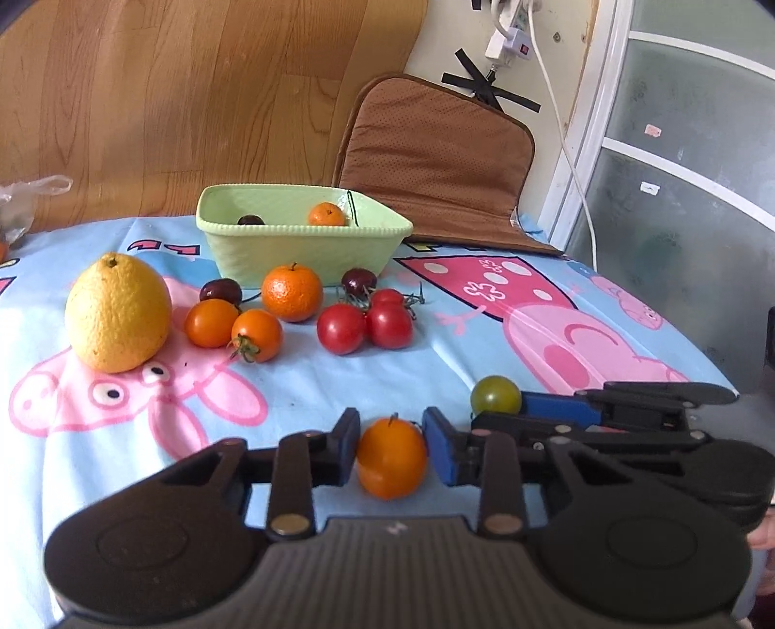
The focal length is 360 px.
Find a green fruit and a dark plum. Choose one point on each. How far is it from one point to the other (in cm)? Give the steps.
Green fruit: at (496, 394), depth ≈ 17.6 cm
Dark plum: at (224, 289), depth ≈ 20.7 cm
Difference in the image plane ≈ 16.8 cm
Depth difference = 20.7 − 17.6 = 3.1 cm
Distance = √(difference in the image plane² + depth difference²) = √(16.8² + 3.1²) = 17.1 cm
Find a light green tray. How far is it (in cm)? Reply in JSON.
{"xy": [246, 252], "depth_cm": 23.0}
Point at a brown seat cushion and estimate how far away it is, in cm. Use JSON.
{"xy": [429, 151], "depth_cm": 52.2}
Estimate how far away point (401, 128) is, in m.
0.481
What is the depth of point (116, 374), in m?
0.153
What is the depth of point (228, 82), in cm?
34.4
